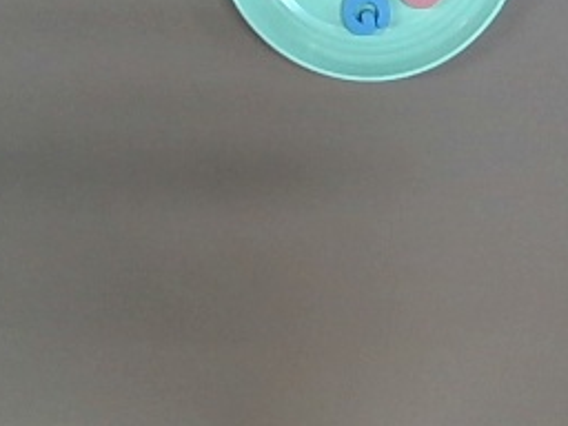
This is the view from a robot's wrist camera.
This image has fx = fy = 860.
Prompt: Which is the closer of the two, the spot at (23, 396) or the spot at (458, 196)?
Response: The spot at (458, 196).

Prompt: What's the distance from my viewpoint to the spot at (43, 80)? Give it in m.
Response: 0.614 m.

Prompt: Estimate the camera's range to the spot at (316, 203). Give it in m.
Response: 0.621 m.

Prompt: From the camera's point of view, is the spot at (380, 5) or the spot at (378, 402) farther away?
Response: The spot at (378, 402).

